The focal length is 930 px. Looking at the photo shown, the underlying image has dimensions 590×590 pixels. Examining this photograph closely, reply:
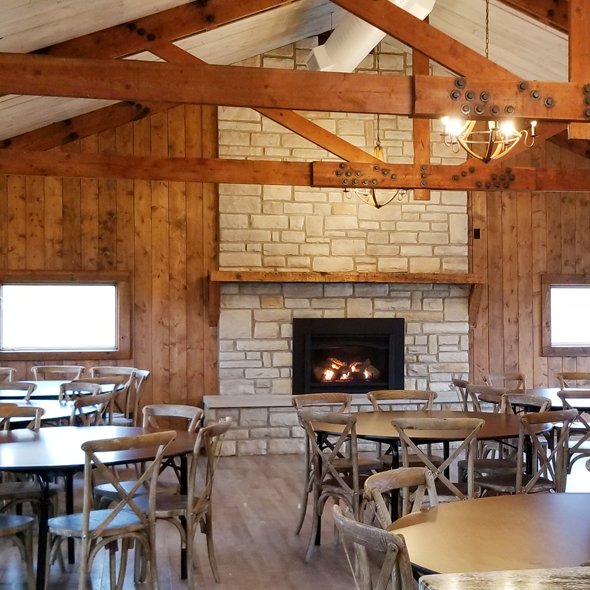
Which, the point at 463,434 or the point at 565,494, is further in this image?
the point at 463,434

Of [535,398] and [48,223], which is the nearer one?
[535,398]

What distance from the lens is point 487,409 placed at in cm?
993

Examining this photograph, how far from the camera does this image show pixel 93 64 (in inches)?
188

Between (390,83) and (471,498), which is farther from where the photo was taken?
(390,83)

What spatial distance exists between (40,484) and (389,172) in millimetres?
4598

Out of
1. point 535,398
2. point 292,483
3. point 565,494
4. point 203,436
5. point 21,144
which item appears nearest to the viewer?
point 565,494

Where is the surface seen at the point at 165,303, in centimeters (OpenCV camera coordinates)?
(-136, 9, 990)

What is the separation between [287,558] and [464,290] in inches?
211

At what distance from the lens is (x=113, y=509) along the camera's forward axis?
439 cm

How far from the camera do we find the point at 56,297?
9.88 metres

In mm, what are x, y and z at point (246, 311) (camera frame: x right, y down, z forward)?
(-502, 176, 9777)

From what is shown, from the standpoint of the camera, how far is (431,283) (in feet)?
32.6

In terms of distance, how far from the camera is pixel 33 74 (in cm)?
471

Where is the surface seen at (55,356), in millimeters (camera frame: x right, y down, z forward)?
(-2454, 639, 9725)

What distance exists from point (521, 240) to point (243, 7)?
4525 mm

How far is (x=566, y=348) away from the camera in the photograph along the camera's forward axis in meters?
10.6

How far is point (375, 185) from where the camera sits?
26.6ft

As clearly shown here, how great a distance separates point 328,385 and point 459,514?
686 centimetres

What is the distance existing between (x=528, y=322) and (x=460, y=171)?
315 cm

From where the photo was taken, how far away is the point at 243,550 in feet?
18.4

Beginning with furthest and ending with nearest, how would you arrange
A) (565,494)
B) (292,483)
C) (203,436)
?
(292,483), (203,436), (565,494)

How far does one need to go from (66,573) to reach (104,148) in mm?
5606
